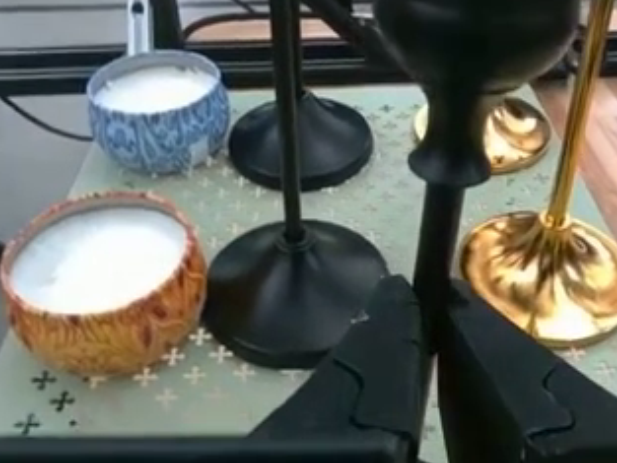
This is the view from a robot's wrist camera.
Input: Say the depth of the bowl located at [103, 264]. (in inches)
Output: 8.1 in from the camera.
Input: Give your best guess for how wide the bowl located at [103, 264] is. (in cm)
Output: Around 6.0 cm, I'd say.
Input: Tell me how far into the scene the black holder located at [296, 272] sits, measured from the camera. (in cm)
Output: Maybe 21.8 cm.
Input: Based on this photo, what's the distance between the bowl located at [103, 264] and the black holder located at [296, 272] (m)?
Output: They're about 0.062 m apart.
